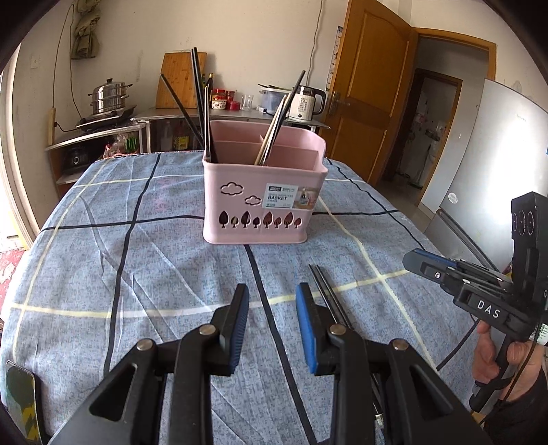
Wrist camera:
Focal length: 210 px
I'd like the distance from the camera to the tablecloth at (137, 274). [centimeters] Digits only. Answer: 20.3
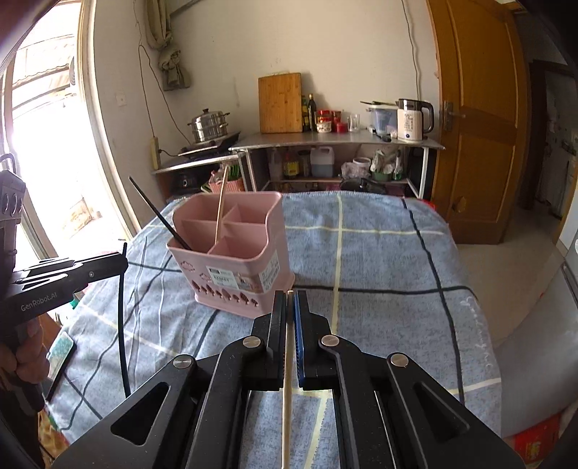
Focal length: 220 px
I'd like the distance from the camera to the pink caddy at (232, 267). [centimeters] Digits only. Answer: 24.0
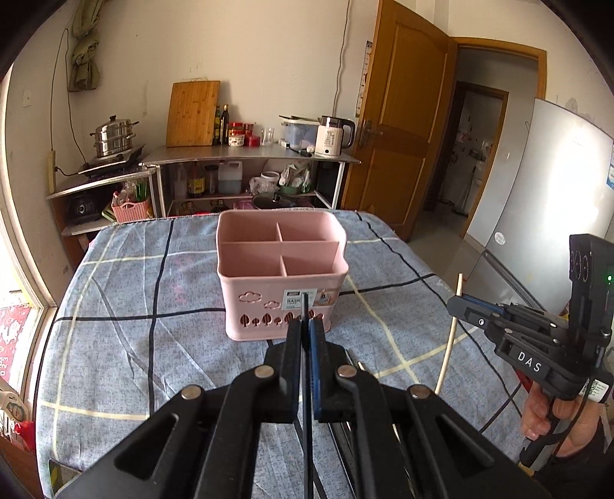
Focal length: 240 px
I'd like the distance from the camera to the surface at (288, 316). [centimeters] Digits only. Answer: 29.5
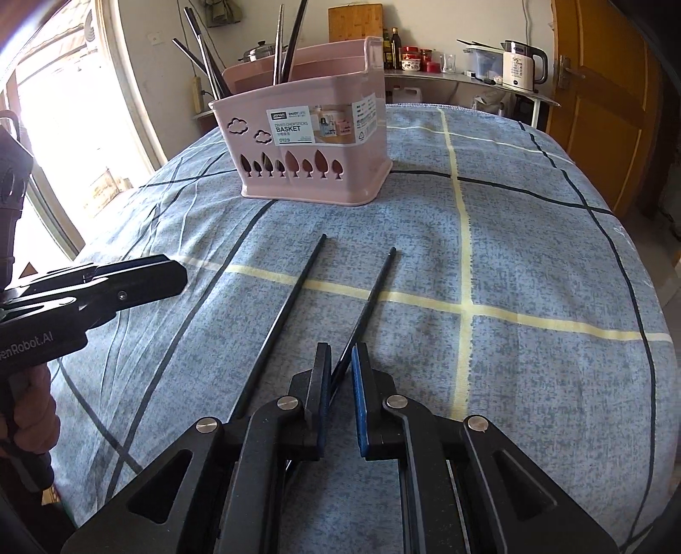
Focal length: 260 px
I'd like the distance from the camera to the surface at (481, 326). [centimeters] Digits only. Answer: 12.6
